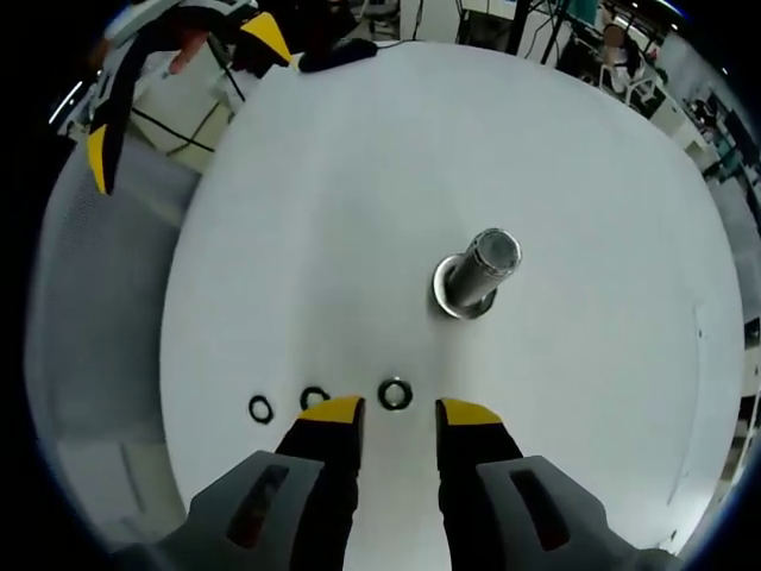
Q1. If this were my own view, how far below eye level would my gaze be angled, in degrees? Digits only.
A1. 74

